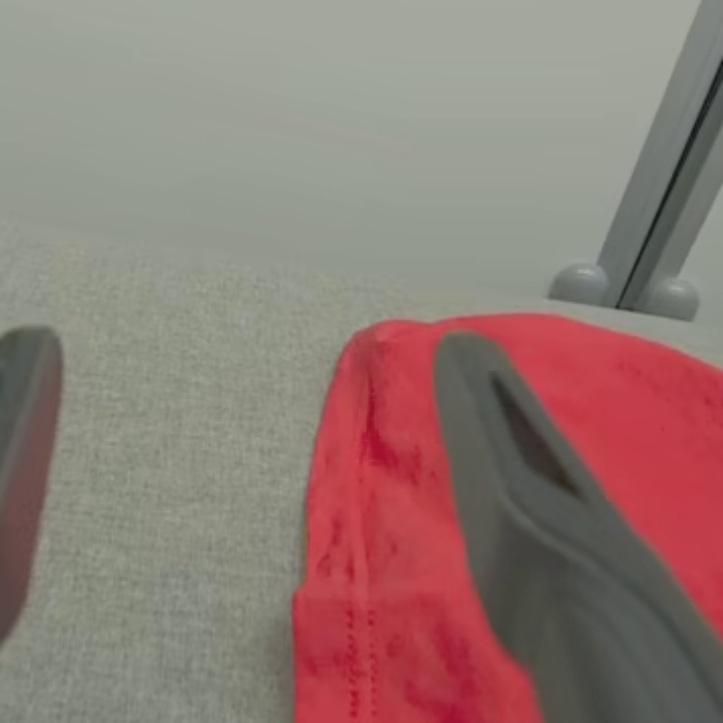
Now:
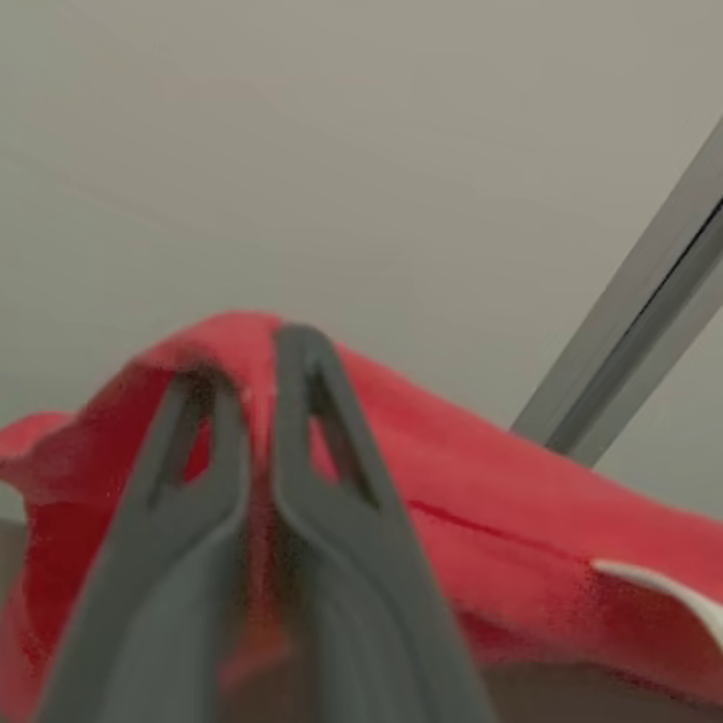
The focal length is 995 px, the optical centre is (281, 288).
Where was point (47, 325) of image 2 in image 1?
[214, 170]
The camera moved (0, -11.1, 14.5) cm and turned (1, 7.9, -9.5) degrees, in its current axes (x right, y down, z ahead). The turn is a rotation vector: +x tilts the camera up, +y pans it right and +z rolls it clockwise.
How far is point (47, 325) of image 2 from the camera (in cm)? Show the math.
Match in image 1: (214, 170)
Lens distortion: small
Without the rotation = (214, 170) rotated by (-1, -7.9, 9.5) degrees = (94, 165)
Parallax in y = 165 − 325 = -160 px
Pixels from centre = 165 − 288 = -123 px
Depth = (focal length × move down − pixels from centre × move ahead) / parallax = (995 × (-11.1) − (-123) × 14.5) / (-160) = (-11044.5 − (-1783.5)) / (-160) = -9261 / (-160) = 57.9 cm
